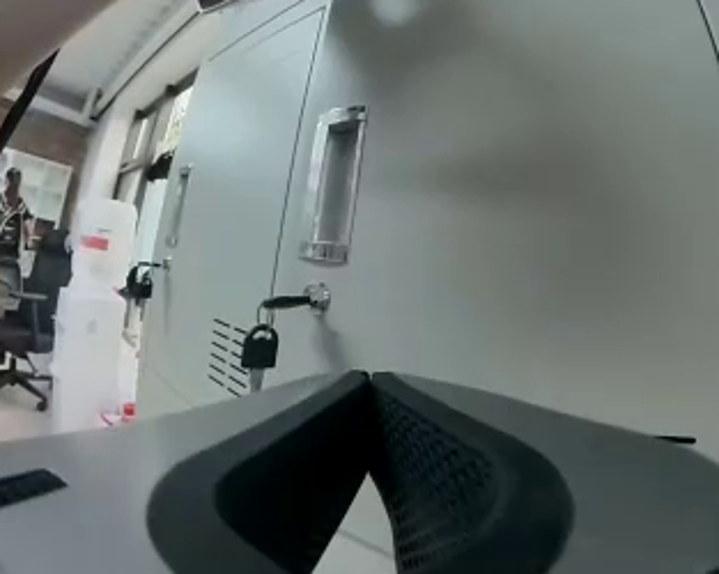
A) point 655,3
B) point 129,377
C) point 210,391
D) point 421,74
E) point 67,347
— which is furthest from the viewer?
point 129,377

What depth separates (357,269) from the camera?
21.2cm

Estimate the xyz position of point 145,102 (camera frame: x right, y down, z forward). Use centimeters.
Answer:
(-231.4, -183.1, 300.0)

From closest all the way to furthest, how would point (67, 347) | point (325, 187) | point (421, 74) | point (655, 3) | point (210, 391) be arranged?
point (655, 3), point (421, 74), point (325, 187), point (210, 391), point (67, 347)

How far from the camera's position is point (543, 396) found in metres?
0.15

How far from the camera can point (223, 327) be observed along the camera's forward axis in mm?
315

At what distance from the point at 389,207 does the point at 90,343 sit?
1803mm

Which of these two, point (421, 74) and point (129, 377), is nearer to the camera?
point (421, 74)

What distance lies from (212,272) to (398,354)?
0.23m

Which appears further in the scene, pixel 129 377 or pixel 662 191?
pixel 129 377

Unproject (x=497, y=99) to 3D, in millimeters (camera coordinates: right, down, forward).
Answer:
(75, -98, 159)

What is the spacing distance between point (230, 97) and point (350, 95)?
20.8 centimetres

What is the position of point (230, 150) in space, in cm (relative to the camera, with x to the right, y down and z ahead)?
(-13.9, -14.0, 33.7)

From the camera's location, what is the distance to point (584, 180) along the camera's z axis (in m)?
0.13

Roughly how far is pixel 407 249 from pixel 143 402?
0.44 metres

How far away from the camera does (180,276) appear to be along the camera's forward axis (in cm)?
38.5

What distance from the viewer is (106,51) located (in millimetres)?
2401

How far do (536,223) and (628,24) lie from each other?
11.8 cm

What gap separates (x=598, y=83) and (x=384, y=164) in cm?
12.9

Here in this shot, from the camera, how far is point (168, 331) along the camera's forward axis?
39.4cm

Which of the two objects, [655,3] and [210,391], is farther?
[210,391]

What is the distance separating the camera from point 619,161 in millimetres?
124

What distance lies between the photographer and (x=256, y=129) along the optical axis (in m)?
0.31
